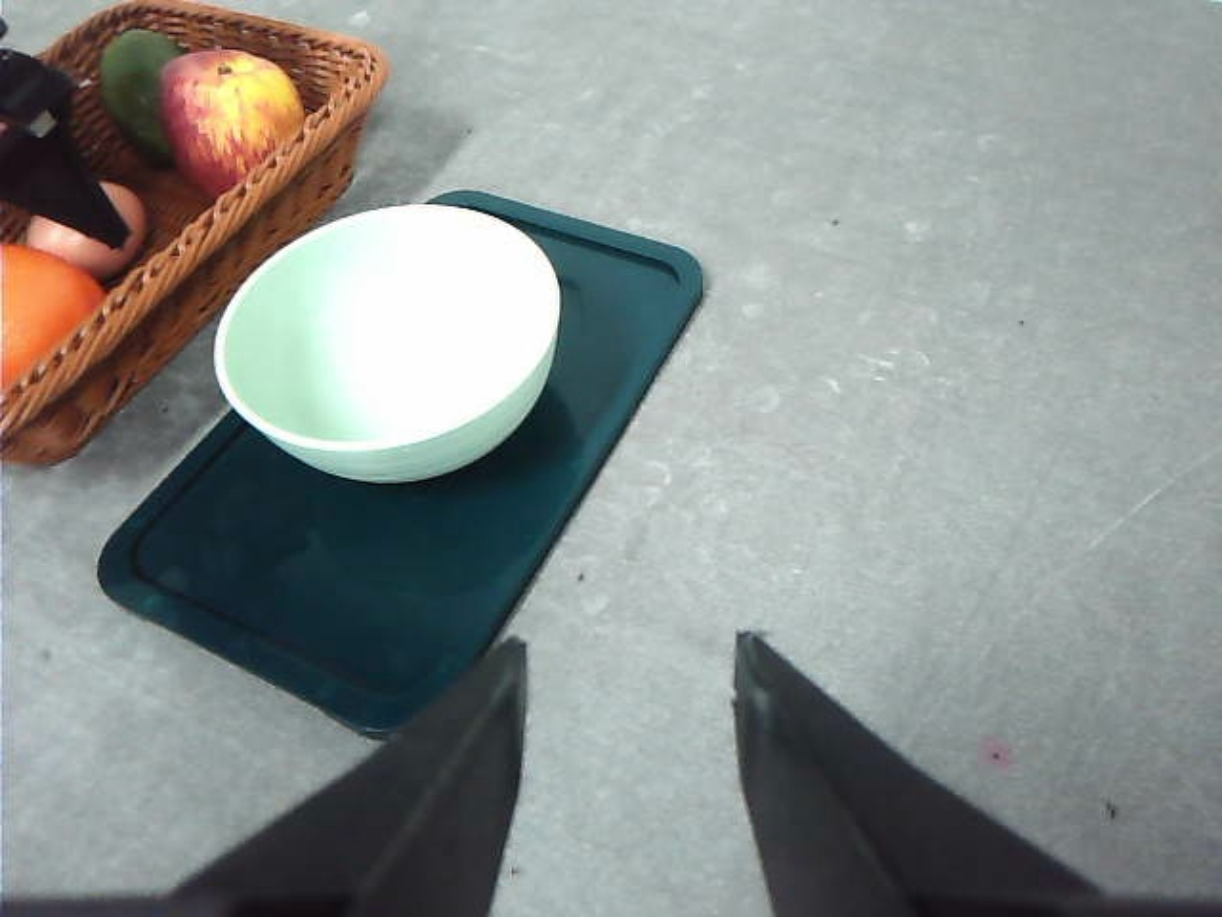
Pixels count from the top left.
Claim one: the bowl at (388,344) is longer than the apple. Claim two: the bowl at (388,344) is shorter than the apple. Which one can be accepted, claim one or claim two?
claim one
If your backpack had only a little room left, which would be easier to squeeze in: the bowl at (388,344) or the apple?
the apple
